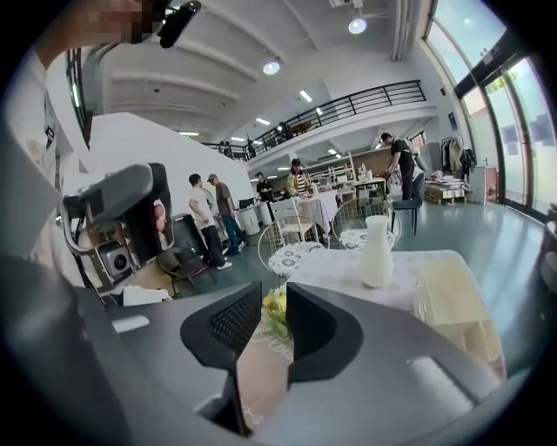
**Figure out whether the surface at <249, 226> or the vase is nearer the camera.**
The vase

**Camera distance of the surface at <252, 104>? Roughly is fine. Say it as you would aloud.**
Five hundred nine centimetres

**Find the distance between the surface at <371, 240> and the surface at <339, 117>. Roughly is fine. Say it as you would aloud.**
Five hundred sixty-three centimetres

